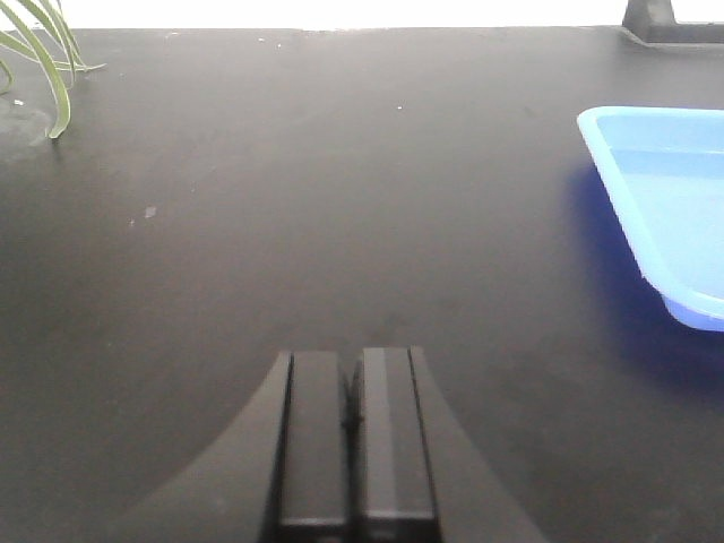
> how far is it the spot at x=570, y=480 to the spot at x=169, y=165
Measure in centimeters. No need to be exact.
38
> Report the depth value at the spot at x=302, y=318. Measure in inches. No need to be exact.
13
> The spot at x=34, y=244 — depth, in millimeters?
380
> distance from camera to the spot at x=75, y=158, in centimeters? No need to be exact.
48
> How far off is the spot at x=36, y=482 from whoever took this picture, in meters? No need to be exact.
0.24
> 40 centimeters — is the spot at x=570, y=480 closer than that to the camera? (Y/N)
Y
